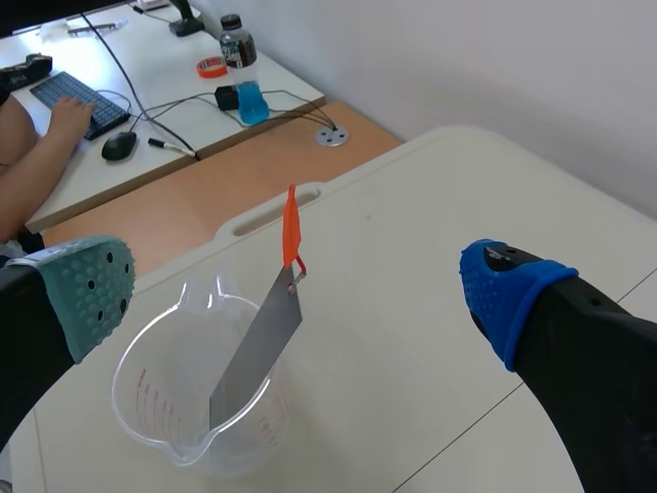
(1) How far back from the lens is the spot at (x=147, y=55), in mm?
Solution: ~1241 mm
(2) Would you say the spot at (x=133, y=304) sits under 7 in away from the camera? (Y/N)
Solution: N
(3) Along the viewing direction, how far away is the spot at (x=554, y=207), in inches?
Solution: ~15.6 in
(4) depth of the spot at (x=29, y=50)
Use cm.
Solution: ~133.5 cm
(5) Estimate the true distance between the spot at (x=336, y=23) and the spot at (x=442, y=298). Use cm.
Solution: ~72.9 cm
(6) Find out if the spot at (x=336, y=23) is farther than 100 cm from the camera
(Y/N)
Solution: N
